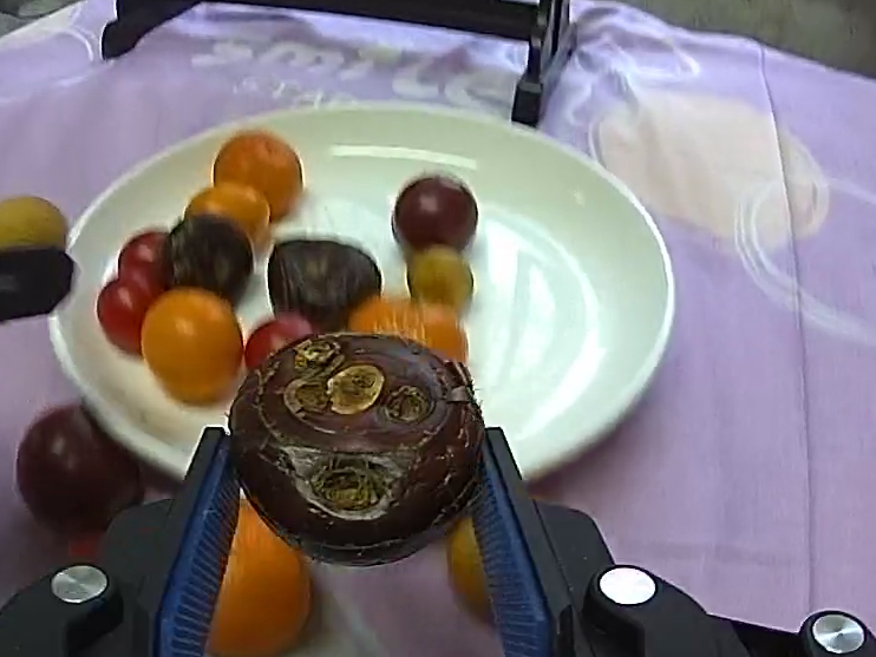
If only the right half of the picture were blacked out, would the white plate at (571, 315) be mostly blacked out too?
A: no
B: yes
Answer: B
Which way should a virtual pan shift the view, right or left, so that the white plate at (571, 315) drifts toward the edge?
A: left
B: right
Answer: A
